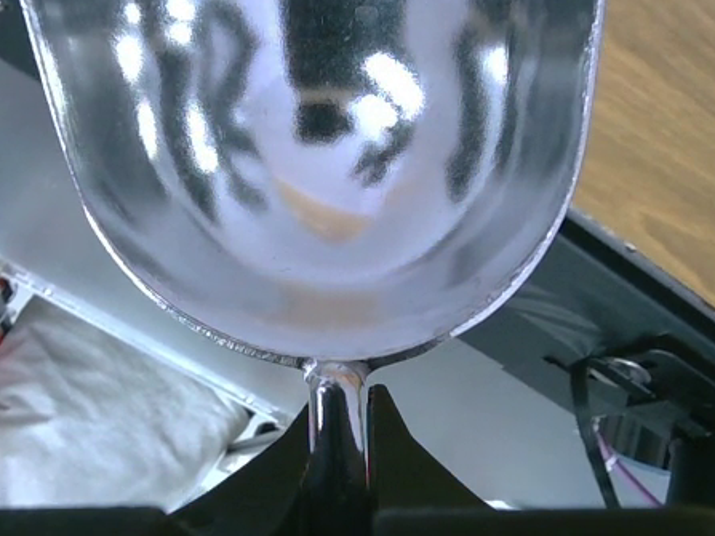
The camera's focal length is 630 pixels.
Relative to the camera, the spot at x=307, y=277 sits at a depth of 113 millimeters.
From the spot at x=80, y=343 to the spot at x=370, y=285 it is 904 millimeters.
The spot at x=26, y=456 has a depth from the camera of 849 millimeters.
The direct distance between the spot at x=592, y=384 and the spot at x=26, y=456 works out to 795 millimeters.
